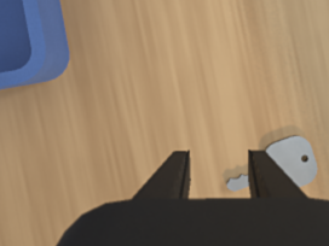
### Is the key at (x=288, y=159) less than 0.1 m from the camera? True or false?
false

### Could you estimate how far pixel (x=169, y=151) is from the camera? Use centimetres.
Around 22 cm.

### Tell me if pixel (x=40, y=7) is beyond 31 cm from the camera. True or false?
false

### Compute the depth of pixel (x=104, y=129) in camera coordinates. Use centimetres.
It's about 22 cm away.

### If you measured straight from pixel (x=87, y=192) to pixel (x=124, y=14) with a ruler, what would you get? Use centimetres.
Around 10 cm.

